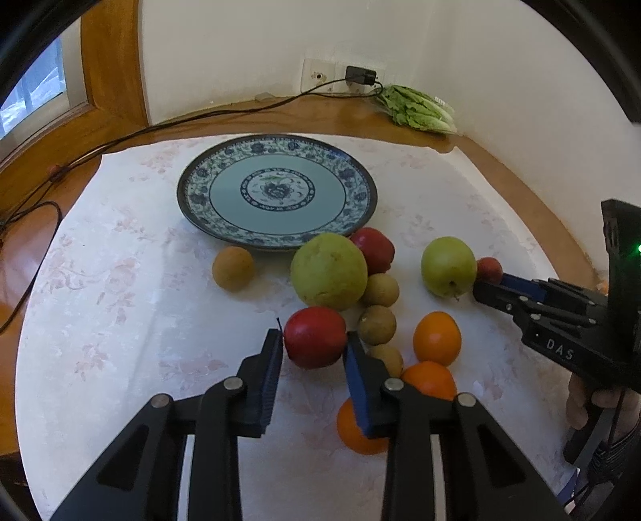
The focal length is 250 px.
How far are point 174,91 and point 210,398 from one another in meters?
0.476

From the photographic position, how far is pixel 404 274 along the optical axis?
0.596 feet

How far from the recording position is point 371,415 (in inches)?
2.65

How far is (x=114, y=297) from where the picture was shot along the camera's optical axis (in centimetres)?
13.1

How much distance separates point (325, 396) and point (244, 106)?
18.79 inches

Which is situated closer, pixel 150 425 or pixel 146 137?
pixel 150 425

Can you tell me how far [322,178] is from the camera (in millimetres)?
230

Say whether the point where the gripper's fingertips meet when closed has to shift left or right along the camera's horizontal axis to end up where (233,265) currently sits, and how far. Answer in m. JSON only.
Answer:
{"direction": "left", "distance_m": 0.046}

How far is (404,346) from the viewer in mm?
147

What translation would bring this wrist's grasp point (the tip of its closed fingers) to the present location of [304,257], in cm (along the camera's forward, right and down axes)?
(0.1, -0.4, -4.4)

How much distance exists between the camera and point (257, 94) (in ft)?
1.310

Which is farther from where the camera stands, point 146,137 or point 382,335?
point 146,137

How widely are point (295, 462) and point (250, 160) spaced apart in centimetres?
26.1

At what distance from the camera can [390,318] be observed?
136mm

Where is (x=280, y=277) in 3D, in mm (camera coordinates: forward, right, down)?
(163, -21, 3)

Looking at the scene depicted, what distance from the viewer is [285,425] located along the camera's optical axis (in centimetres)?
11.1

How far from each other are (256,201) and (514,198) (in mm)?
479

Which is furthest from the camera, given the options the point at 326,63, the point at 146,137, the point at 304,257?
the point at 326,63

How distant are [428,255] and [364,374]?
112 mm

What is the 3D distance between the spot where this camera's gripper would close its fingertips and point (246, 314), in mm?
43

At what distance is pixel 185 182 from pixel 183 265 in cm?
8.1

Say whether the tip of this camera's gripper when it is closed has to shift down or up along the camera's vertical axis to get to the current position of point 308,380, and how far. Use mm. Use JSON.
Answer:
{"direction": "down", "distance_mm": 24}

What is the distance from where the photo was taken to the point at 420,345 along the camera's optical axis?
132 millimetres

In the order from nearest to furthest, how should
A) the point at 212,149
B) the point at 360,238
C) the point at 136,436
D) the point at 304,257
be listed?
the point at 136,436, the point at 304,257, the point at 360,238, the point at 212,149

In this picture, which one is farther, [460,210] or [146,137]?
[146,137]

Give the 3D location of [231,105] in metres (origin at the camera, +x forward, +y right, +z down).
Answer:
(0.378, -0.157, -0.328)

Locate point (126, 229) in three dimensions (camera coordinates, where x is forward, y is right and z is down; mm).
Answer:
(166, -159, -39)
